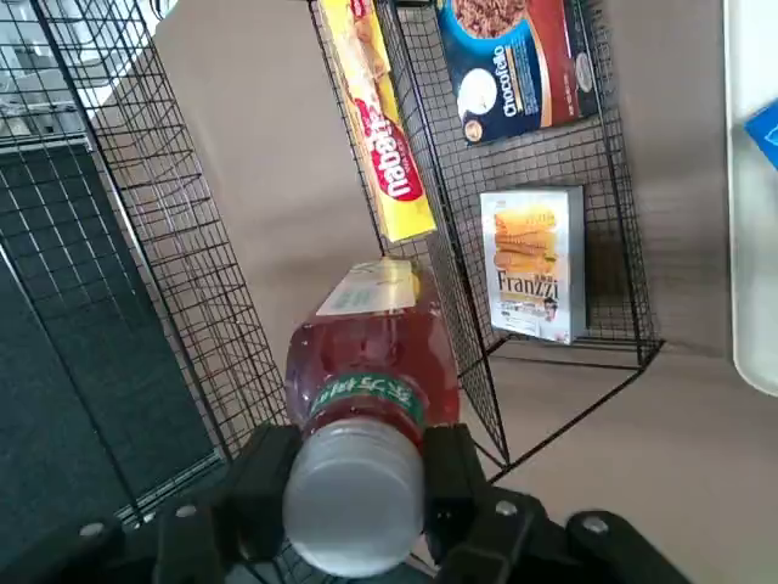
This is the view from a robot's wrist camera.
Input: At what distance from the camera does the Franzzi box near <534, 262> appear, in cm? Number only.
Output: 48.3
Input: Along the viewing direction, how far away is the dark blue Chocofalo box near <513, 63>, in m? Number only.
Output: 0.410
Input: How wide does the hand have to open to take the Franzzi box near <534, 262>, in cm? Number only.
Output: 10.3
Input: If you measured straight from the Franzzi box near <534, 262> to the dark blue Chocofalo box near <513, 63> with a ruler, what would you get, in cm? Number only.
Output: 18.8
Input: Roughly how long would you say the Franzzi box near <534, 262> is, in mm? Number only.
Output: 161
